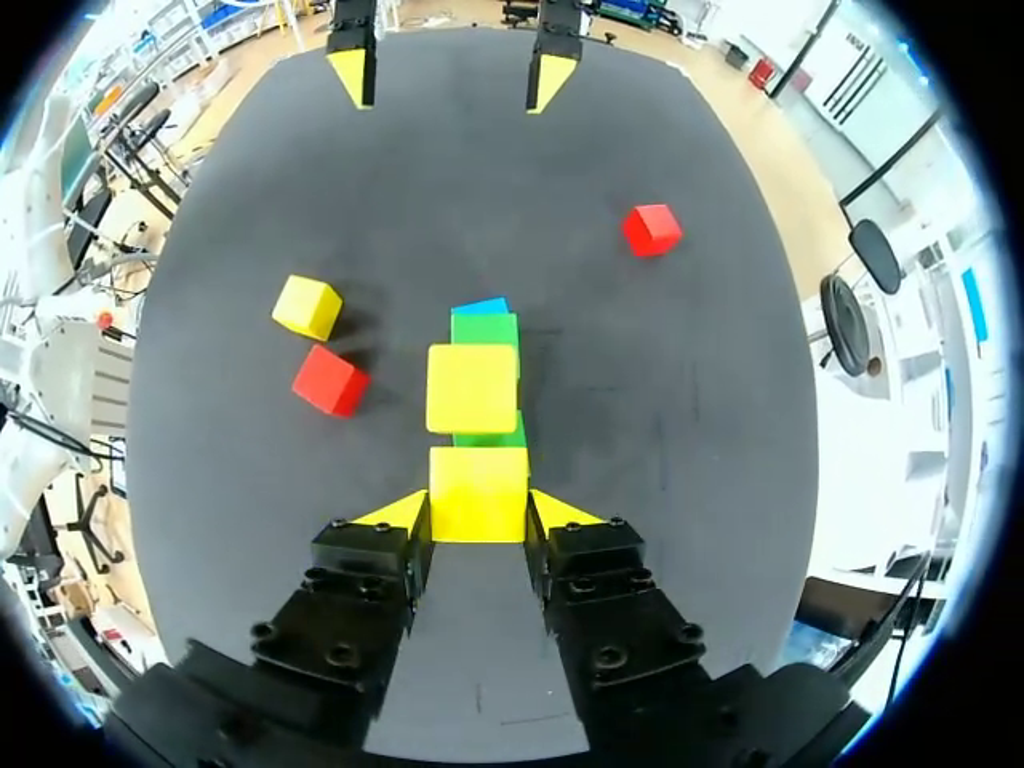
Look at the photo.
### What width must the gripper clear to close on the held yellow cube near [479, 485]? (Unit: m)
0.029

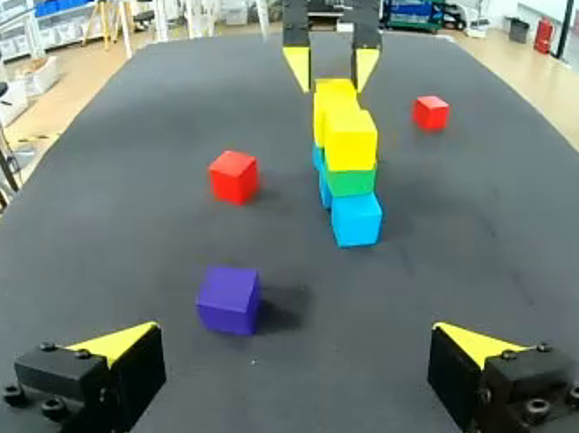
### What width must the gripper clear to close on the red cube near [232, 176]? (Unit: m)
0.041

